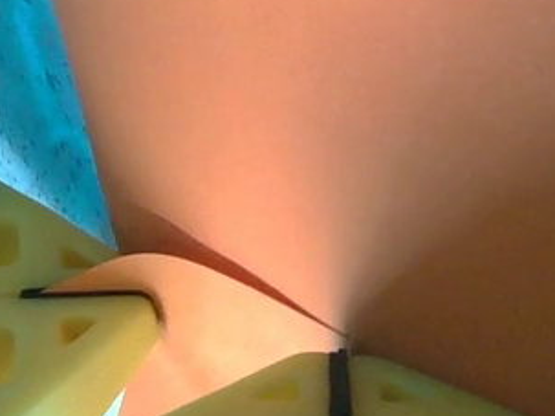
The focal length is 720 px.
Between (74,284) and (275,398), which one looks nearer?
(275,398)

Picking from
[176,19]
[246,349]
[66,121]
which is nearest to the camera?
[176,19]

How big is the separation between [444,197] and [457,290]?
1.1 cm

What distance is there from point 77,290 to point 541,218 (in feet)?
0.286

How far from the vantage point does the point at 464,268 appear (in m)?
0.073

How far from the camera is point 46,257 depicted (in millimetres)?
130

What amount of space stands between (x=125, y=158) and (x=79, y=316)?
0.090 feet

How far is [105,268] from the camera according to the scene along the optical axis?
0.127m

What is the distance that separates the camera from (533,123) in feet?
0.194

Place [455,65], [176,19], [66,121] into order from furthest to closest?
1. [66,121]
2. [176,19]
3. [455,65]

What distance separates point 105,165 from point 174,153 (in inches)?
1.08

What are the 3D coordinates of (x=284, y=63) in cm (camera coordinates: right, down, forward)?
(0.1, -1.7, 8.3)

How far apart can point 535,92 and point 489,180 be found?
1.1 centimetres

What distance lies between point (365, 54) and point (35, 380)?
76mm

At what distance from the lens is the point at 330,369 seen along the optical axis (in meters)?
0.086

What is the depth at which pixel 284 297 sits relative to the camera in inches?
4.10

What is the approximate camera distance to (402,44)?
6.7cm

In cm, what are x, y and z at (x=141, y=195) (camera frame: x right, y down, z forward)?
(-2.4, -0.3, 12.8)

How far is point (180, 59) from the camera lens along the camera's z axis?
0.334 ft

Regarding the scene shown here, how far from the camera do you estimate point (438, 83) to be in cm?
6.6

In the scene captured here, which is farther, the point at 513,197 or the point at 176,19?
the point at 176,19

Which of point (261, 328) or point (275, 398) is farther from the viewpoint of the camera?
point (261, 328)

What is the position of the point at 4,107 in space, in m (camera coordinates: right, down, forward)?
(-0.065, -0.024, 0.175)
